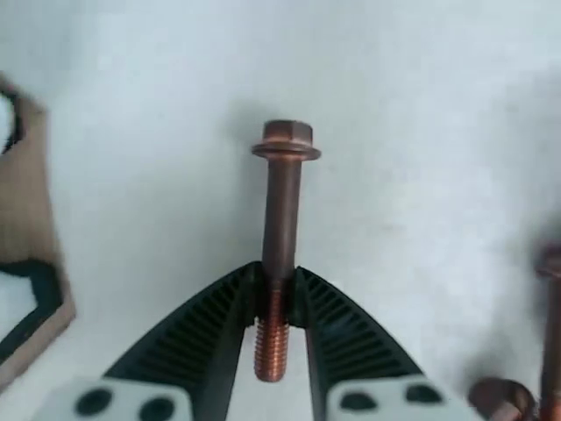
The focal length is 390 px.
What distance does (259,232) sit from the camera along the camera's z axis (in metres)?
0.128

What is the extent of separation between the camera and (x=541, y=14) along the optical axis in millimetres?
131

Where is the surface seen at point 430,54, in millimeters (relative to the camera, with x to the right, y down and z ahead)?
(46, -50, 128)

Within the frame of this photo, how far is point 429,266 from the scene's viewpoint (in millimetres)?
135

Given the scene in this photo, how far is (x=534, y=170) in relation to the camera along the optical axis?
0.136m

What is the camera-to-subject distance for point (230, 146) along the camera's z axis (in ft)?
0.405

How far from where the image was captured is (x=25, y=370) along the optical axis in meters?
0.125

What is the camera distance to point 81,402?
0.072 metres

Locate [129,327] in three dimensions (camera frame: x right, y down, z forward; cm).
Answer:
(-5.1, 3.7, 12.5)

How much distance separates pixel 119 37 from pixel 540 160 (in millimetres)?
142

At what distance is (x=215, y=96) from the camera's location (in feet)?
0.400

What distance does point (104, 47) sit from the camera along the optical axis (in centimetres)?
11.9

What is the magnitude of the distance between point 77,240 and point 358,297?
9.1 cm

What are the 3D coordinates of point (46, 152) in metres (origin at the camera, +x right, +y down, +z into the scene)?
(-0.074, -0.018, 0.121)

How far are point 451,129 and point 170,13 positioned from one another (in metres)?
0.096

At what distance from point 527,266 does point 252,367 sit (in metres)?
0.101

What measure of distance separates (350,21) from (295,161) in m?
0.049
